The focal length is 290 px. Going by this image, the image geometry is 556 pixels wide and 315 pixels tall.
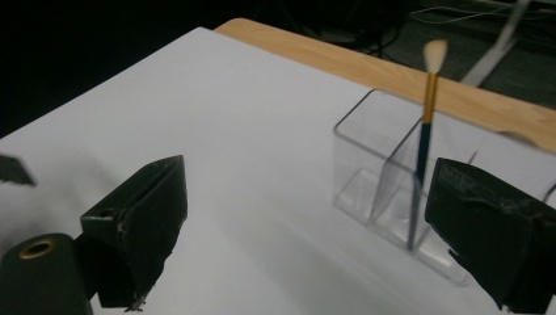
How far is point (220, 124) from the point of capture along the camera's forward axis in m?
0.375

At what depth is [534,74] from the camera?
1.271 m

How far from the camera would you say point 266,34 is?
55.3 cm

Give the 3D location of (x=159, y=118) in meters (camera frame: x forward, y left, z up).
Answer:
(0.398, 0.165, 0.053)

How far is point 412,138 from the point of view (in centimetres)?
20.2

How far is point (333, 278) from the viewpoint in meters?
0.236

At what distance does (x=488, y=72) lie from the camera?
4.164ft

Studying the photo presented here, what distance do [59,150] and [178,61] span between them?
0.747 ft

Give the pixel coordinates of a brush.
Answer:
(425, 141)

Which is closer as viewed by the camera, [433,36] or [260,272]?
[260,272]

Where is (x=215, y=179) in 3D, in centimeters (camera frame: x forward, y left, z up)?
(31.8, 6.9, -2.5)

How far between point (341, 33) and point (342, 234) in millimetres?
1617

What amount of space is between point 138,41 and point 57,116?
81.9cm

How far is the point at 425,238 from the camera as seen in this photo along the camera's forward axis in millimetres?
226

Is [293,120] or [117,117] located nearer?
[293,120]

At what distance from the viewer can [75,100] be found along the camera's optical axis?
1.487 feet

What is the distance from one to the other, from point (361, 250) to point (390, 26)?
1.666m

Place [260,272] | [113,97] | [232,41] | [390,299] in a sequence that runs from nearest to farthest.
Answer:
[390,299] < [260,272] < [113,97] < [232,41]
